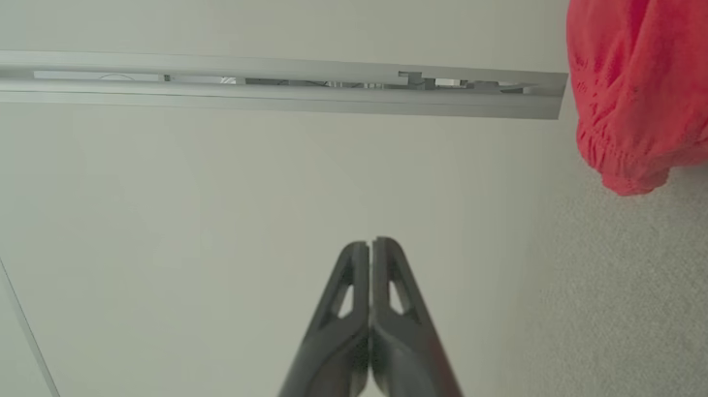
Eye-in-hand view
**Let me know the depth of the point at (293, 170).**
Roughly 798 millimeters.

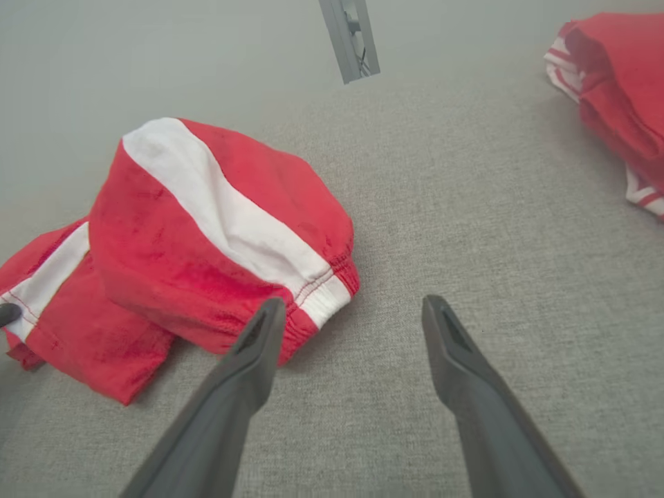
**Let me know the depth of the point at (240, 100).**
Roughly 701 millimeters.

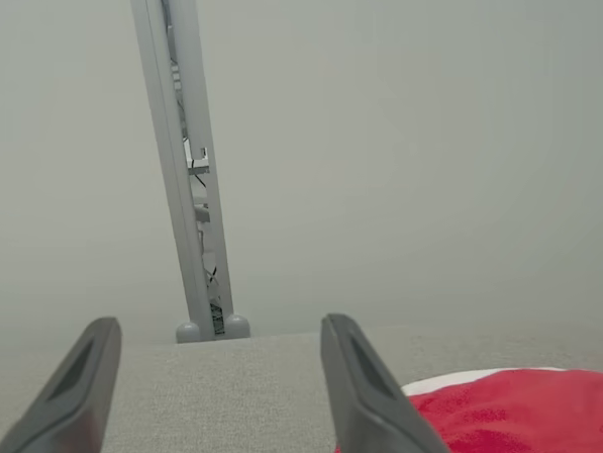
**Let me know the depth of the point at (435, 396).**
Roughly 272 millimeters.

